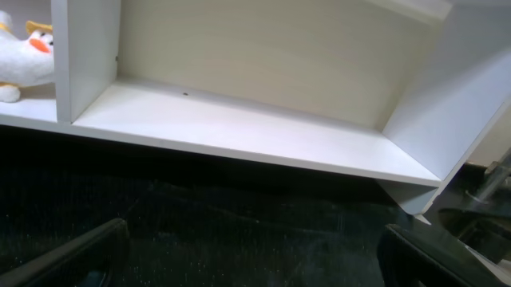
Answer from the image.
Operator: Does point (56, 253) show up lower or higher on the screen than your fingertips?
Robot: Lower
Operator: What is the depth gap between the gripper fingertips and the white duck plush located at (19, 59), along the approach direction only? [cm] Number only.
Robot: 18.6
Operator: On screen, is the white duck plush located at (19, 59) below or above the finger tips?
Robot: Above
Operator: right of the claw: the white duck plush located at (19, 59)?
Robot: Nope
